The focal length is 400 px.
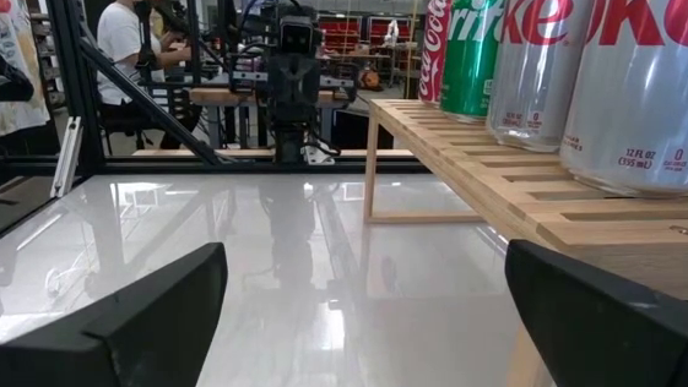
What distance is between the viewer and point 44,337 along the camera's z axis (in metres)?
0.058

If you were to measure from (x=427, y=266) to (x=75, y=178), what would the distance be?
65.1cm

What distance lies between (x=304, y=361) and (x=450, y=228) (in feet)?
1.057

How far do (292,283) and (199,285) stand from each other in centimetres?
34.6

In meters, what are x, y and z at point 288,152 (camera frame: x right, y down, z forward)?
(-0.109, -0.080, 0.781)

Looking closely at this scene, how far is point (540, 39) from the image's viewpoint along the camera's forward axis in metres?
0.259

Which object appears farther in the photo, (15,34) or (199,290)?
(15,34)

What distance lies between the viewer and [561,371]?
0.088m

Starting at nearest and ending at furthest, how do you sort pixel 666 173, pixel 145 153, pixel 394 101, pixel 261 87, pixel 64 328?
pixel 64 328
pixel 666 173
pixel 394 101
pixel 261 87
pixel 145 153

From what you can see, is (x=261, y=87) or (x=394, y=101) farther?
(x=261, y=87)

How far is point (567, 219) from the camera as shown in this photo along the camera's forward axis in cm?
17.2

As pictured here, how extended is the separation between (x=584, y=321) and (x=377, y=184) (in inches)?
25.81

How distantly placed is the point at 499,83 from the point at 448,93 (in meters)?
0.101

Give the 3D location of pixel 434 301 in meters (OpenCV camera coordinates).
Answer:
(0.091, 0.109, 0.404)

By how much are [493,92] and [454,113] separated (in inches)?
3.44

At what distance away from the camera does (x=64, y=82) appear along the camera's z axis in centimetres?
65.7

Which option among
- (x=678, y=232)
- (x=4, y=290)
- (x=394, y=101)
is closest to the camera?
(x=678, y=232)

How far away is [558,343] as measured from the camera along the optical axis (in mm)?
88

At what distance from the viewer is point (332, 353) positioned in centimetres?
32.9

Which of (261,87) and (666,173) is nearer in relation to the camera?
(666,173)

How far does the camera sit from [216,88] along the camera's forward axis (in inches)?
85.73

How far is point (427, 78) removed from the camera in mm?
463

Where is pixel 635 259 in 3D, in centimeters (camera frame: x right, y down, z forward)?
(11.0, 2.5, 15.4)
